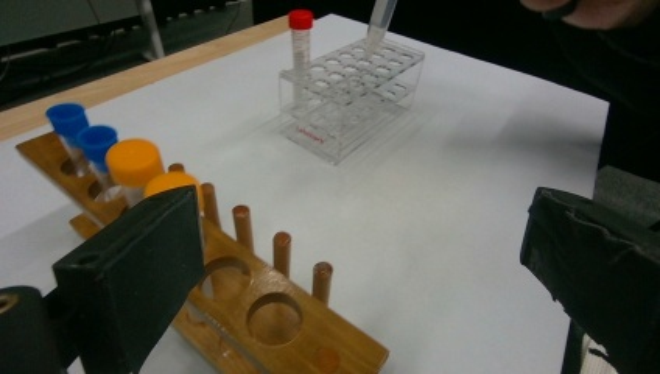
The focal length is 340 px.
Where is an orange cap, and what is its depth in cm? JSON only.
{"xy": [134, 161], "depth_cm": 14.3}
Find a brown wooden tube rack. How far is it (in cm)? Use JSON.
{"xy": [262, 329], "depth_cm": 14.8}
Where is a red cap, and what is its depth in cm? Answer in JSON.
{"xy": [301, 16], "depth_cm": 28.6}
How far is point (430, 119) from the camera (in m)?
0.42
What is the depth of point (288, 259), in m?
0.19
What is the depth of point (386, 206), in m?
0.31
